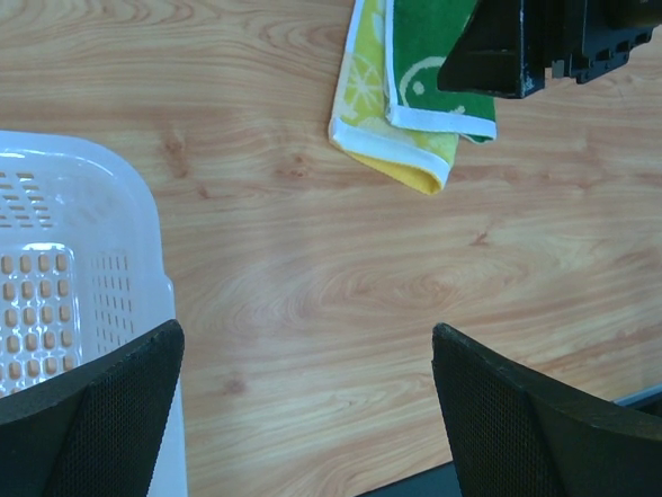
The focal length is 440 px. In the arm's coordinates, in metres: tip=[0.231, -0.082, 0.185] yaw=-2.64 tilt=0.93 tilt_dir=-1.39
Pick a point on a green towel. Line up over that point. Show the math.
Green towel: at (422, 28)
Where the gripper would land: (207, 302)
Error right in the image ≈ 0.171 m
Error up in the image ≈ 0.227 m
Image right, in the arm's axes = (cos(yaw), sin(yaw)) = (cos(-2.64), sin(-2.64)) = (-0.877, -0.481)
Image up, in the arm's axes = (-sin(yaw), cos(yaw)) = (0.481, -0.877)
Move = error right · image right + error up · image up = 0.171 · (-0.877, -0.481) + 0.227 · (0.481, -0.877) = (-0.041, -0.281) m
Target = tip + move = (0.231, -0.082) + (-0.041, -0.281) = (0.190, -0.363) m
Length of the move = √((-0.041)² + (-0.281)²) = 0.284 m
Lined up to begin with (within 0.02 m)? 0.284 ≥ 0.02, so no
